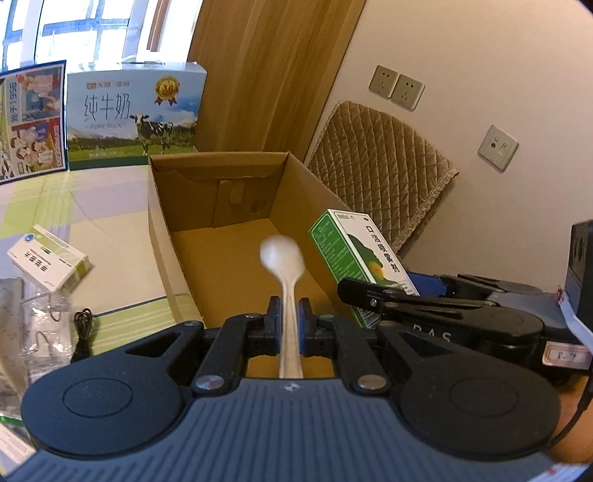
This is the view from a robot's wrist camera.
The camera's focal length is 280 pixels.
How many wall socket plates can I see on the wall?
There are three socket plates on the wall.
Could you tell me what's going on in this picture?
A dark gripper holds a pale spoon upright in front of an open cardboard box on a table, while another robotic gripper on the right holds a green and white box.
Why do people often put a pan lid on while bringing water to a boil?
The lid keeps heat in, so the water boils faster.
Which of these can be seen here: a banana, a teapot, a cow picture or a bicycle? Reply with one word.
Cow
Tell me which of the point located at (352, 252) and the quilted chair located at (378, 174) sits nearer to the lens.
The point located at (352, 252) is nearer the lens.
